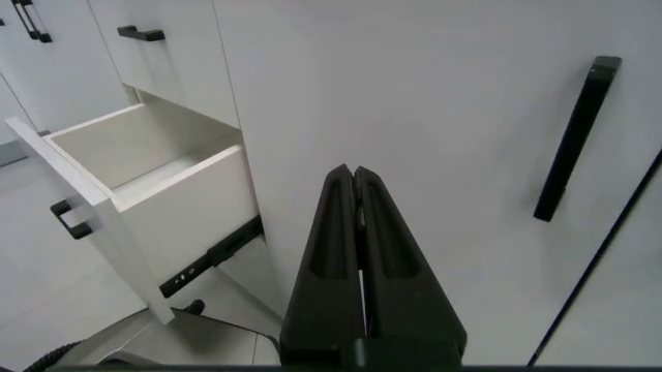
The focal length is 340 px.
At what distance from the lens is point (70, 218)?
52.3 centimetres

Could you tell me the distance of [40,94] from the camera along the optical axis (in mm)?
1217

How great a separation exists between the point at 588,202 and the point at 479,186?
0.226 feet

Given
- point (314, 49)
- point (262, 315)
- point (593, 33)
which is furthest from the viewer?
point (262, 315)

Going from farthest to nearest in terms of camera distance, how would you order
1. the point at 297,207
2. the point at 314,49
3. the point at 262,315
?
the point at 262,315 > the point at 297,207 > the point at 314,49

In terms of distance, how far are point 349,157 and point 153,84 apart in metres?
0.405

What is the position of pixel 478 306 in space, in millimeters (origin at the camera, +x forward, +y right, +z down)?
(332, 146, 116)

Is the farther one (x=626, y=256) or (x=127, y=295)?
(x=127, y=295)

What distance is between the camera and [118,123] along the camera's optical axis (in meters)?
0.630

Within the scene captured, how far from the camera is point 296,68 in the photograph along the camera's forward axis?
32.6 cm

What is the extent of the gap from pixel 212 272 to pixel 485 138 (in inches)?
33.25

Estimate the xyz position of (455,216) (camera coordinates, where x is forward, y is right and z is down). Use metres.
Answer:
(0.293, 0.109, 0.025)

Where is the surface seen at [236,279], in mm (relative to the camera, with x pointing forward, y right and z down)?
(791, -219, 214)

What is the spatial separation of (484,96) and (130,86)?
2.212 ft

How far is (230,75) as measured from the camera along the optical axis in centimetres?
40.2

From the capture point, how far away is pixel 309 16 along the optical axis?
0.285m

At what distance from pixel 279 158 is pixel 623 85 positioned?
327mm

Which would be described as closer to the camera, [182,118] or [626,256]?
[626,256]

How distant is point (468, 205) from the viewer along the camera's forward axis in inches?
11.02

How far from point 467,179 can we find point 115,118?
633 mm

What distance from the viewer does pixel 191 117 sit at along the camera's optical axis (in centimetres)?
73.7

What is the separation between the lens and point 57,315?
86.6cm

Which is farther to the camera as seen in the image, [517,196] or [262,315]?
[262,315]
